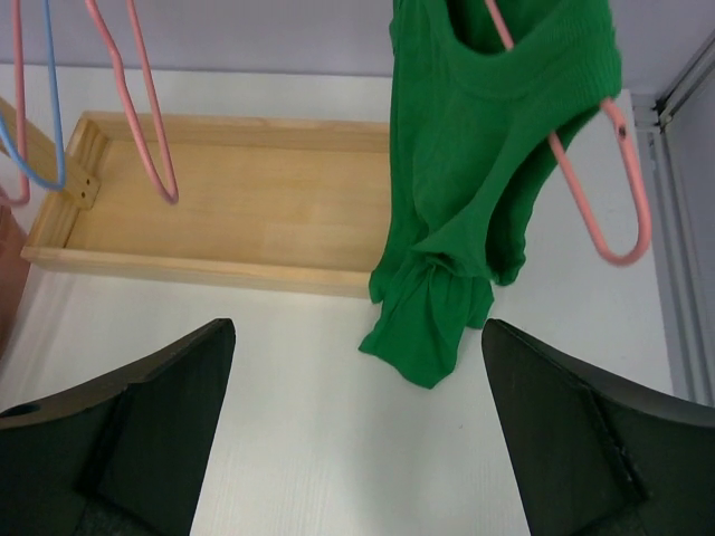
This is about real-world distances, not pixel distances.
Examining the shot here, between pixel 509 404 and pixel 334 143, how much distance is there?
55.4 centimetres

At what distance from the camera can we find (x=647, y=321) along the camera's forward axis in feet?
1.730

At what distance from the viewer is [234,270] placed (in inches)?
20.80

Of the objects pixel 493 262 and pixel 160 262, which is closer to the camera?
pixel 493 262

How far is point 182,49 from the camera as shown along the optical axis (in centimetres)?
69.2

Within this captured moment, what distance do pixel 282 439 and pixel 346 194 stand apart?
0.328m

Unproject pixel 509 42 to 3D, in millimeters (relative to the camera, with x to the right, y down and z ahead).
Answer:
(78, -121, 227)

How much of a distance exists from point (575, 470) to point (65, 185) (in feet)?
2.223

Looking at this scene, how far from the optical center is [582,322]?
532mm

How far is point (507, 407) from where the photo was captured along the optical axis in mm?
126

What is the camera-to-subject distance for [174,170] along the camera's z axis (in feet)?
2.116

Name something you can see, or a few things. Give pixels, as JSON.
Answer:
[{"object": "pink wire hanger", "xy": [642, 212]}]

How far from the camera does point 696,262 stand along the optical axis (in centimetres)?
56.9

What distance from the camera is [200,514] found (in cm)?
47.7

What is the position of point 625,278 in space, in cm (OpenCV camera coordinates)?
(33.3, 0.7, 54.9)

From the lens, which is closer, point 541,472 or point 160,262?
point 541,472

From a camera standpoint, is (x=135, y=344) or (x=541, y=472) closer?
(x=541, y=472)

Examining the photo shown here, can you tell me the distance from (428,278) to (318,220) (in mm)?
187
